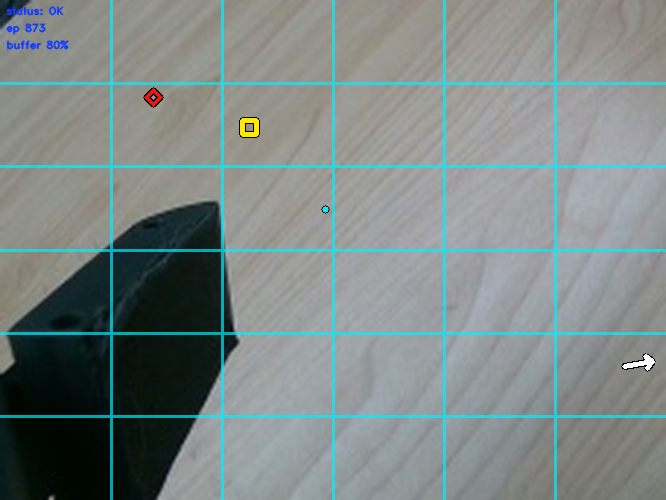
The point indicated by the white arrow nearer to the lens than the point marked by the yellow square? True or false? True.
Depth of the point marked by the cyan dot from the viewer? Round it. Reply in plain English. The point marked by the cyan dot sits about 24 cm away.
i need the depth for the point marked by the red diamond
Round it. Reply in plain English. Approximately 32 cm.
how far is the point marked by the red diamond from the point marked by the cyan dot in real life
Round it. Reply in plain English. Just about 13 cm.
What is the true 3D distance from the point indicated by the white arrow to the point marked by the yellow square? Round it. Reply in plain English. About 19 cm, straight-line.
